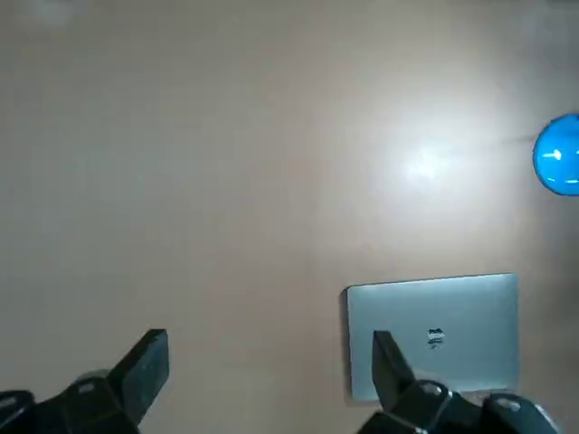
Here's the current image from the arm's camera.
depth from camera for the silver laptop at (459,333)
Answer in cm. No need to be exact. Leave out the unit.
61
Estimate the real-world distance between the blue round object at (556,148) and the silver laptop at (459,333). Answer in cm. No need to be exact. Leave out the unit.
35
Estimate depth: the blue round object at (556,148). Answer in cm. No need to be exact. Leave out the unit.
59
